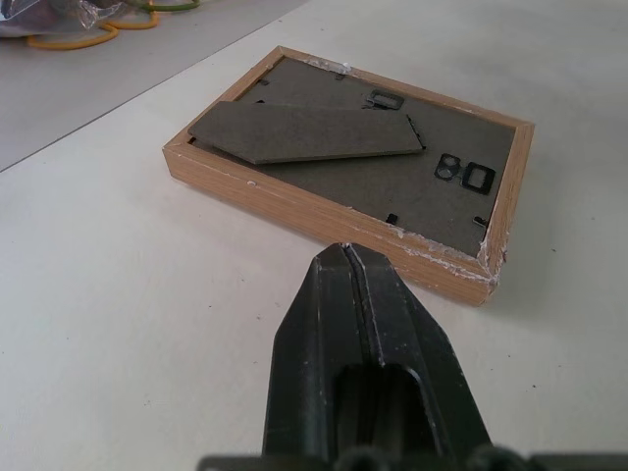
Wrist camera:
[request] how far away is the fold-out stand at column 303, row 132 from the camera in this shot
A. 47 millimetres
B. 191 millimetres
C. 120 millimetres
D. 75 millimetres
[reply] B. 191 millimetres
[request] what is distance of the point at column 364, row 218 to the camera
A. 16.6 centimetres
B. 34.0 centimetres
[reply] A. 16.6 centimetres
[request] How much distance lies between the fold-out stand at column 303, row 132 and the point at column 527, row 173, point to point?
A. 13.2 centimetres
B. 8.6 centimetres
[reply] A. 13.2 centimetres
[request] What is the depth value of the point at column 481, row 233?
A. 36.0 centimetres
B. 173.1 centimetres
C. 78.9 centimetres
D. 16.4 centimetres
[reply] D. 16.4 centimetres
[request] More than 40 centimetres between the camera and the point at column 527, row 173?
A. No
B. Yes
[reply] A. No
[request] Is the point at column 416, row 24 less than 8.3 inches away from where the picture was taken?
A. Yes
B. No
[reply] B. No
